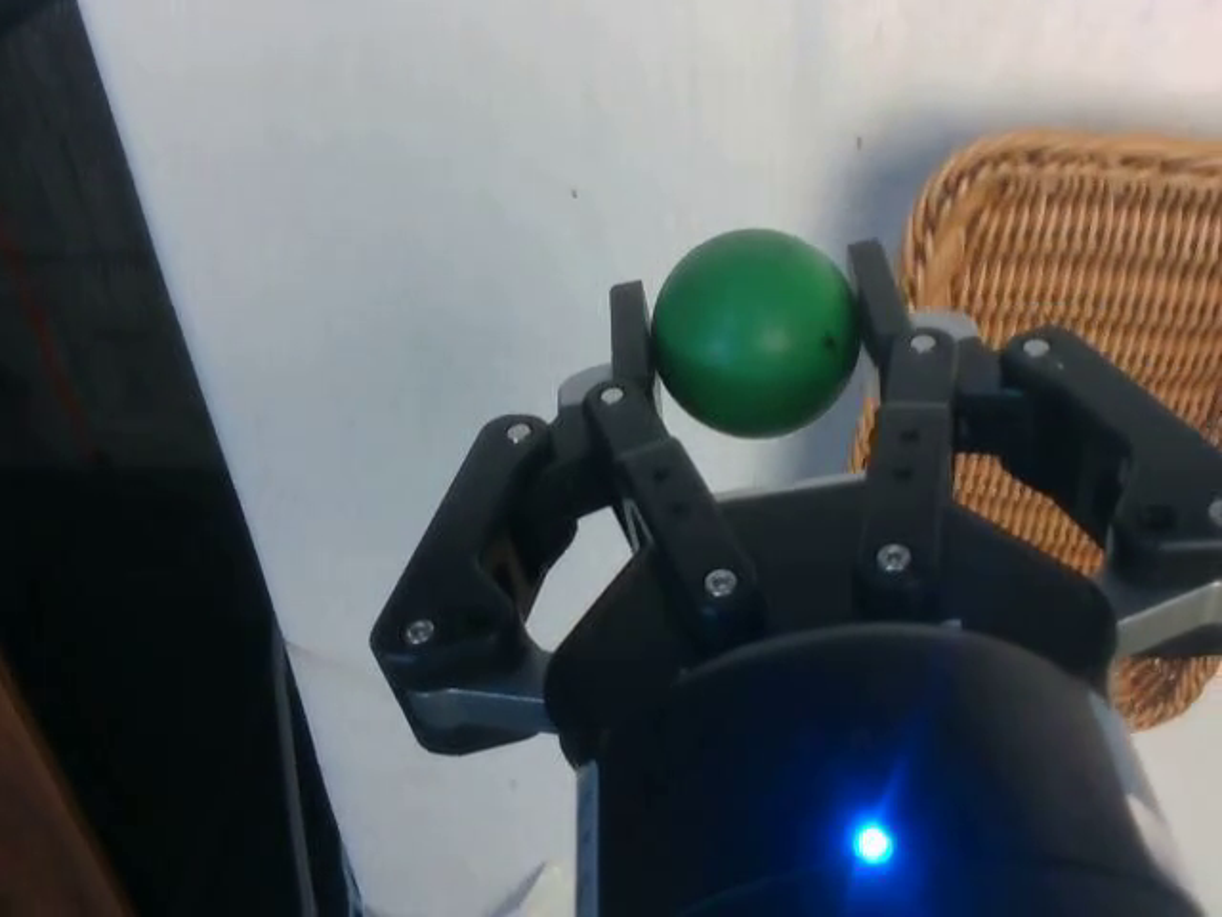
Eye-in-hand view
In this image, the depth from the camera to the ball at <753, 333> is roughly 196mm.
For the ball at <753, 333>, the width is 36mm.
